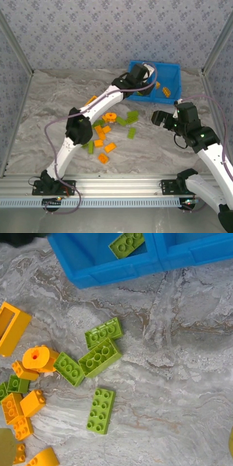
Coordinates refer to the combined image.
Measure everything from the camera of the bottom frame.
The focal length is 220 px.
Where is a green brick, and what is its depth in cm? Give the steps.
Location: (127, 239)
Edge pixels: (122, 233), (136, 249)
Apparent size = sqrt((136 - 122)^2 + (249 - 233)^2) = 21 px
Actual size ≈ 3.5 cm
Depth = focal length * actual size / apparent size = 220 * 3.5 / 21 = 36.7 cm
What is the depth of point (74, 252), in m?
0.361
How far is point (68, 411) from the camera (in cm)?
36.0
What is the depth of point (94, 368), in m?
0.339
